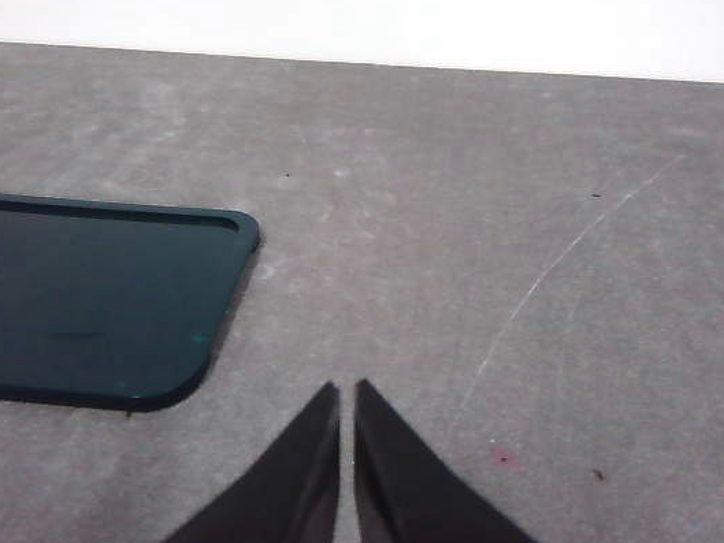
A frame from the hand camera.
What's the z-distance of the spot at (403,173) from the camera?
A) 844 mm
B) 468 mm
B
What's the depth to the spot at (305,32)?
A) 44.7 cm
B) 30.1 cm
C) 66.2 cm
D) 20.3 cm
C
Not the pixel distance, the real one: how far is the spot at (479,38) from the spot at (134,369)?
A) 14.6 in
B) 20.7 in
B
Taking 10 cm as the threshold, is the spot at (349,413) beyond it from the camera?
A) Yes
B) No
A
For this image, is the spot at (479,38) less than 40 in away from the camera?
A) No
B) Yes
B
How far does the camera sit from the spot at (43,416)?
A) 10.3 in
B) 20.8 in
A
